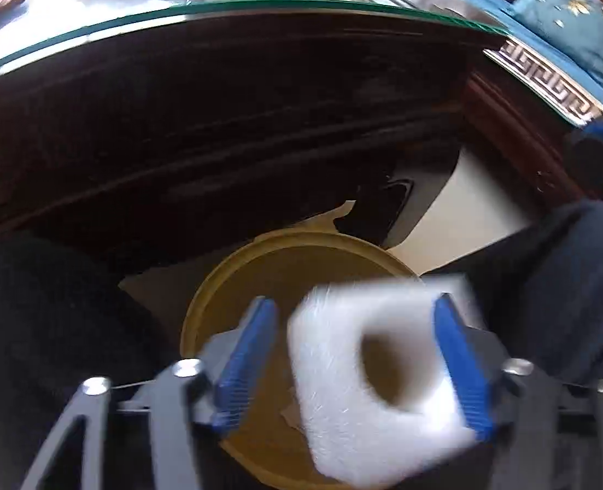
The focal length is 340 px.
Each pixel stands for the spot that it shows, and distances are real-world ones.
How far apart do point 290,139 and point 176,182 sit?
0.369ft

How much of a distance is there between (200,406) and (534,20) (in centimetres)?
127.2

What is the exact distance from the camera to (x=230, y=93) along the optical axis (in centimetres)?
23.7

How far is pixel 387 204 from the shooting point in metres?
0.53

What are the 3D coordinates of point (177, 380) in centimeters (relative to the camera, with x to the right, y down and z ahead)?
(-3.1, 3.4, 7.5)

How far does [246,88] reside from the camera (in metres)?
0.24

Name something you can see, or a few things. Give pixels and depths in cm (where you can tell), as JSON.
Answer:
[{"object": "yellow trash bin", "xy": [222, 291], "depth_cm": 34.1}, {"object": "white foam block", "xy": [380, 378]}]

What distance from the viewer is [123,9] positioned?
0.14 m

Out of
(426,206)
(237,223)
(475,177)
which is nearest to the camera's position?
(237,223)

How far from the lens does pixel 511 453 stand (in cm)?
4.4

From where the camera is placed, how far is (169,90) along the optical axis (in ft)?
0.68

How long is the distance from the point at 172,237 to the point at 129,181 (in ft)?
0.26

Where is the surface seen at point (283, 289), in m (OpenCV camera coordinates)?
(-0.025, 0.059, 0.448)

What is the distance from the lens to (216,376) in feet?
0.26

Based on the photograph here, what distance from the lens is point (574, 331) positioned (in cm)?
20.4

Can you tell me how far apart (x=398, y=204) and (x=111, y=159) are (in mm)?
415

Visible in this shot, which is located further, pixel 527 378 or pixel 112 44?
pixel 112 44

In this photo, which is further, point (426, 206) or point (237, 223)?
point (426, 206)
